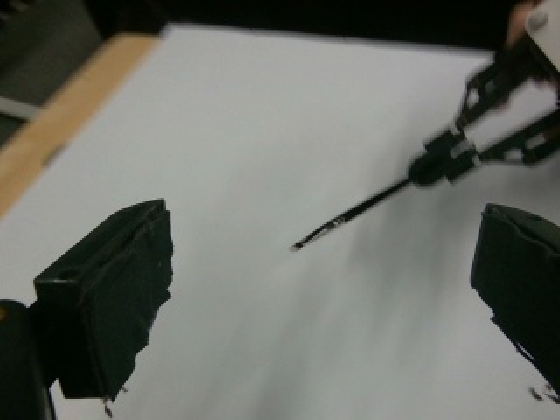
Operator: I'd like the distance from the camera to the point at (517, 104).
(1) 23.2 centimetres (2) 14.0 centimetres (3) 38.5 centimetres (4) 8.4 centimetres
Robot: (3)
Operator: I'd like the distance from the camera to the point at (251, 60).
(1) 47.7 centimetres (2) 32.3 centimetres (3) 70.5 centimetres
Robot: (1)
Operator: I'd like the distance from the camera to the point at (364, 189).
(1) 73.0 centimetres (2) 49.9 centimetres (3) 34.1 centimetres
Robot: (3)
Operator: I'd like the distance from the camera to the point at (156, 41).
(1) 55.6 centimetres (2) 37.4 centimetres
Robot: (1)
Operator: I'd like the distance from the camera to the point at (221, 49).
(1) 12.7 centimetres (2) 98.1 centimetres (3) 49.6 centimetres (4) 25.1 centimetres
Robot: (3)
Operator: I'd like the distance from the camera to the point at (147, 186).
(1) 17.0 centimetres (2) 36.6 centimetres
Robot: (2)
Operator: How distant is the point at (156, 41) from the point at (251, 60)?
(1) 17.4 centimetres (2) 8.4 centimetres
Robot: (1)
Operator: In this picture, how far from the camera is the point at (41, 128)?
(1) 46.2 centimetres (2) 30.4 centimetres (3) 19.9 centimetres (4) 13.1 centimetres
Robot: (1)
